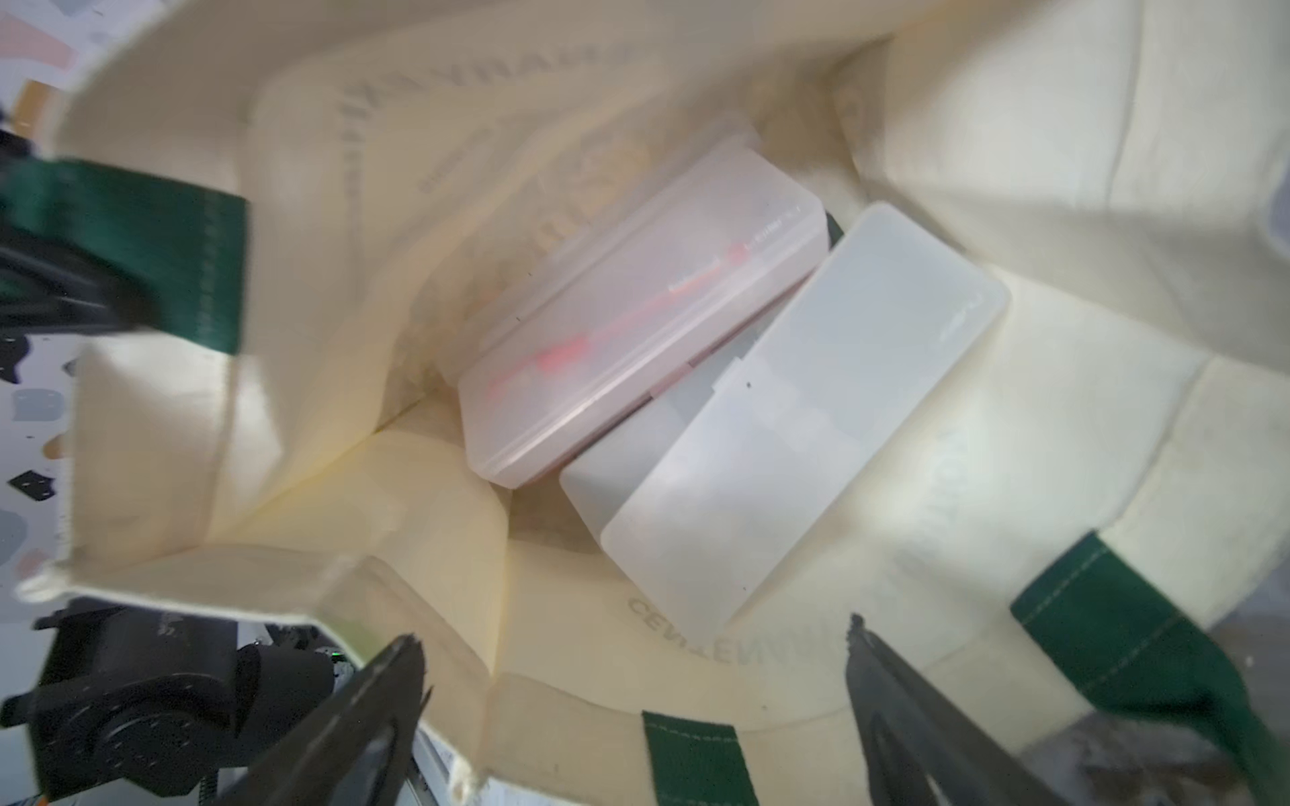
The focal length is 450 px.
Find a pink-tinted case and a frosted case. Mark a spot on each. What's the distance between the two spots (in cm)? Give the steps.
Pink-tinted case: at (643, 307), depth ≈ 21.7 cm
Frosted case: at (789, 418), depth ≈ 20.3 cm
Gap across the image ≈ 8.2 cm
Depth gap = 21.7 - 20.3 = 1.4 cm
Distance = √(gap across the image² + depth gap²) = √(8.2² + 1.4²) = 8.3 cm
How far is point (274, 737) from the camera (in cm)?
25.8
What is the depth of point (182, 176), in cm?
10.5
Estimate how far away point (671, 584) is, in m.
0.207
